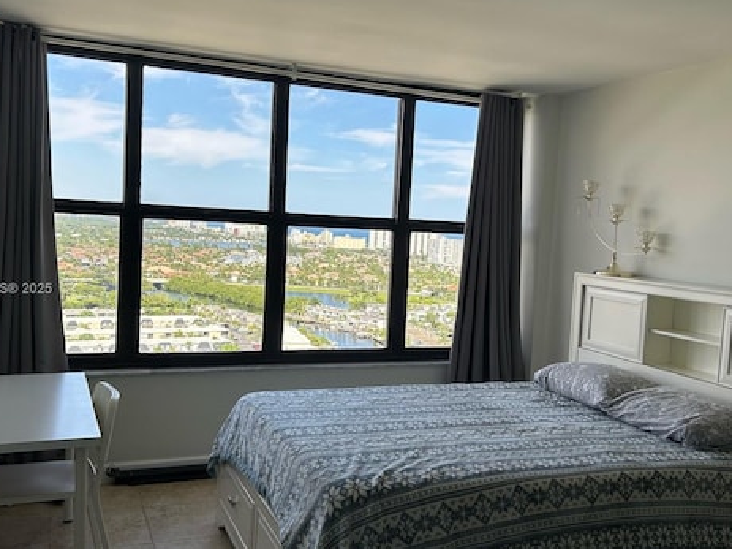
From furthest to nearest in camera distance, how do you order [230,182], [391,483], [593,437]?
1. [230,182]
2. [593,437]
3. [391,483]

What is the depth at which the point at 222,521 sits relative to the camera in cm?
344

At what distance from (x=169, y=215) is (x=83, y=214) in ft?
1.53

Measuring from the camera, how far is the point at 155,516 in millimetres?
3608

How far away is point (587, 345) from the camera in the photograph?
4120mm

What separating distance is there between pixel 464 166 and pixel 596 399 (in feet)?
6.53

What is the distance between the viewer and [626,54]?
3.69m

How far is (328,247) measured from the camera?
4.59 m

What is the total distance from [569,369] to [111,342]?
8.18 ft

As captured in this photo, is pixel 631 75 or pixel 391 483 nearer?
pixel 391 483

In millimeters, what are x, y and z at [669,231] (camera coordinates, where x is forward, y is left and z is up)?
(3931, -1611, 226)

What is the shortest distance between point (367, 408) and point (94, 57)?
240cm

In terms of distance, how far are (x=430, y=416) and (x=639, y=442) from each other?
852 millimetres

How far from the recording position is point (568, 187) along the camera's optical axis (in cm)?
473

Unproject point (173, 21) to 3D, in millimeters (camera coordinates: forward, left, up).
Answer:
(3448, 902, 1181)

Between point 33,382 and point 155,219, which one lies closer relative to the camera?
point 33,382

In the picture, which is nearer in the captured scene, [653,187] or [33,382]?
[33,382]

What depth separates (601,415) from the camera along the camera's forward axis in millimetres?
3368

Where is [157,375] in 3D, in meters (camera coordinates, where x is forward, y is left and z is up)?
(4.14, 1.18, -0.57)

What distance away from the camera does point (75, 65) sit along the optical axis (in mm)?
3944

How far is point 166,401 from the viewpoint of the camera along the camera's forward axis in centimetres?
417

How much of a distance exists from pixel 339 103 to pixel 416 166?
643 millimetres

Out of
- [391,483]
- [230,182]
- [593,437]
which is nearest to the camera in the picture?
[391,483]
